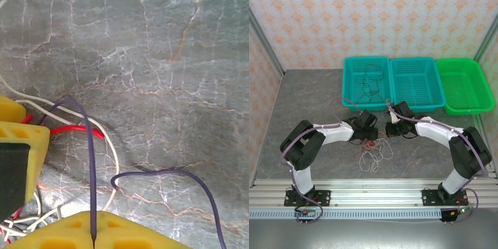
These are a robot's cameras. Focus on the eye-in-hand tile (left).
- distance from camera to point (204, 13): 13.4cm
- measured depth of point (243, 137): 13.0cm
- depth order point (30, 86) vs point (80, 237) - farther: Point (30, 86)
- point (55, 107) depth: 15.8cm
